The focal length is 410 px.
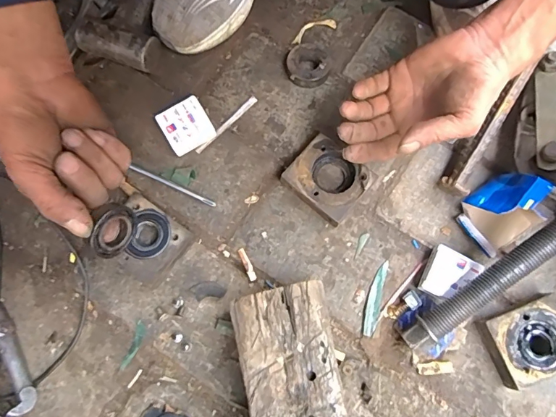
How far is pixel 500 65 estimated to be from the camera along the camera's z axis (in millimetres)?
356

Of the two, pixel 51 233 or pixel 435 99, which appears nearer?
pixel 435 99

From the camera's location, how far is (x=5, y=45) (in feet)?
0.945

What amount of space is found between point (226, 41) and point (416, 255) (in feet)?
1.110

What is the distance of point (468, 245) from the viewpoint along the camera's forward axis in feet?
1.448

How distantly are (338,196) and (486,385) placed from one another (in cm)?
24.0

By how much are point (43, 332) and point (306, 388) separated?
0.279 meters

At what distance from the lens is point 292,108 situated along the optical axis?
0.481 metres

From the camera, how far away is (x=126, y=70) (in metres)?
0.494

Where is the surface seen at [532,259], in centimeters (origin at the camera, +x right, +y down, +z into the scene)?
(23.4, 4.7, 37.7)

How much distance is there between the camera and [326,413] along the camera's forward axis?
0.342 meters

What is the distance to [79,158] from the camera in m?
0.313

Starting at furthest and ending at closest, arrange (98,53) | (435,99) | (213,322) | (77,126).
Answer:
(98,53)
(213,322)
(435,99)
(77,126)

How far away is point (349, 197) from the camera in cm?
43.1

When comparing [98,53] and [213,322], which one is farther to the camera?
[98,53]

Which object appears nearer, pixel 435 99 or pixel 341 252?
pixel 435 99

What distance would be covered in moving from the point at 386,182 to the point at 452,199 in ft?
0.242

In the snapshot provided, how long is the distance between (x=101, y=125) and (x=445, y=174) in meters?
0.357

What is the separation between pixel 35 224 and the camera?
449mm

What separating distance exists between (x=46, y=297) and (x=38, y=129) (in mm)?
216

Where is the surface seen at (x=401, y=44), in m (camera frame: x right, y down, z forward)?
(0.151, -0.201, 0.501)

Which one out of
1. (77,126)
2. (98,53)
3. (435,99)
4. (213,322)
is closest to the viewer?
(77,126)

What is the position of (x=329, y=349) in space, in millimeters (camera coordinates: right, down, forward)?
(44, 122, 356)
